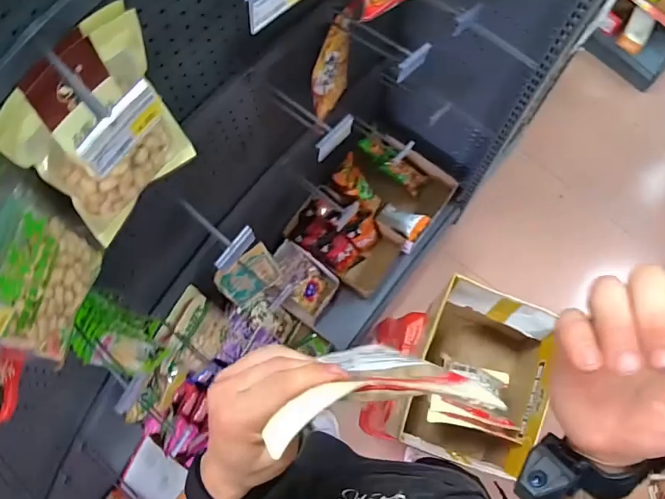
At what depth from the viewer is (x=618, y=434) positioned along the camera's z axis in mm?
211

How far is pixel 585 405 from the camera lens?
0.217m

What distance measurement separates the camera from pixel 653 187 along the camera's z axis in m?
1.840

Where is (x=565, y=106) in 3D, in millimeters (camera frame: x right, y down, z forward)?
(858, -569, 1621)

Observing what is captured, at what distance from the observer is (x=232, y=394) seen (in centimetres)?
29.5

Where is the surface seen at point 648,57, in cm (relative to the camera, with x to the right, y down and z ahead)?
(130.5, -89.6, 164.2)

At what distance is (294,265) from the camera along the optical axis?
4.211 ft

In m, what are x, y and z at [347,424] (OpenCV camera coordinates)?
(0.025, 0.506, 1.344)

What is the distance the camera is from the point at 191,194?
0.792m

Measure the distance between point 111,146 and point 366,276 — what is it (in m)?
1.117

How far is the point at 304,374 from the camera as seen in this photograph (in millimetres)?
298

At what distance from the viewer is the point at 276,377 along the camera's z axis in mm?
295

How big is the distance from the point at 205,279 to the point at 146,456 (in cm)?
59.2

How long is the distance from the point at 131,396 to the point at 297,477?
0.746 feet

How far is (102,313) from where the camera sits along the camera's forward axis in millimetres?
581
